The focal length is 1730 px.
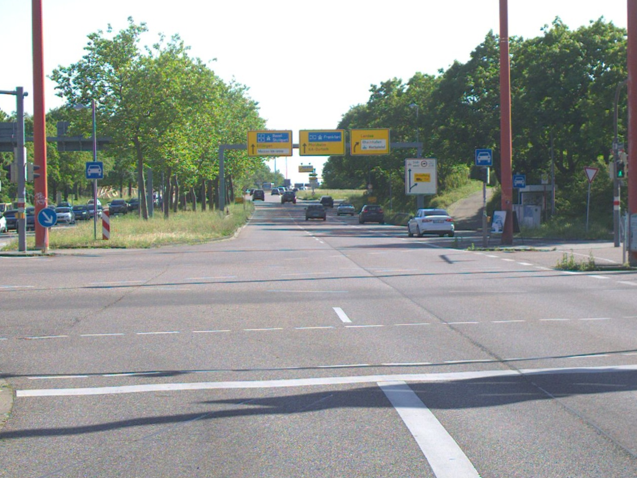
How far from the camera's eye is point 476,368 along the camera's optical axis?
16505 mm

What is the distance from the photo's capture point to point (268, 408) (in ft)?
42.7

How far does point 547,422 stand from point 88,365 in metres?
5.92

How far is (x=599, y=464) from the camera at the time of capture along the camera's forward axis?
34.3ft

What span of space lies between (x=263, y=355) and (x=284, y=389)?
3515 millimetres

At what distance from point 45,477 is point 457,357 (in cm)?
851

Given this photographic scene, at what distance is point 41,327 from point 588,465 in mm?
12740

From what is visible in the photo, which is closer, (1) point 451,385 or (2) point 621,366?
(1) point 451,385

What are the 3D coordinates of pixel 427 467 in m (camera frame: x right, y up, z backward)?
(0.64, -1.33, -10.19)

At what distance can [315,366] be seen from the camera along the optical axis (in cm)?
1669

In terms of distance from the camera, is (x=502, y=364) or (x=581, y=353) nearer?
(x=502, y=364)

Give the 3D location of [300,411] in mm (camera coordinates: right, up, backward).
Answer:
(-134, -1281, -12933)

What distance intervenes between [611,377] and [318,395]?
298cm

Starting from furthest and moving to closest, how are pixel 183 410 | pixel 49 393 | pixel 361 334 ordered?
pixel 361 334 > pixel 49 393 > pixel 183 410

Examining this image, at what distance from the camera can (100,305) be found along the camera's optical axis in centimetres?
2618

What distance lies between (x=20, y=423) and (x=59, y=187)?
4661 cm

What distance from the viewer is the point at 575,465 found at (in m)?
10.3

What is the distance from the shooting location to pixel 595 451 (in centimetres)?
1094

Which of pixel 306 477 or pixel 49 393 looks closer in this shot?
pixel 306 477

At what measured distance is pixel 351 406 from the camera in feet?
43.3

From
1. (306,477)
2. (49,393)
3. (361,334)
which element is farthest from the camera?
(361,334)

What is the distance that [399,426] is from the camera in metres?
12.0

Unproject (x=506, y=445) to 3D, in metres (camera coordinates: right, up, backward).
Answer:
(1.22, -1.33, -11.23)
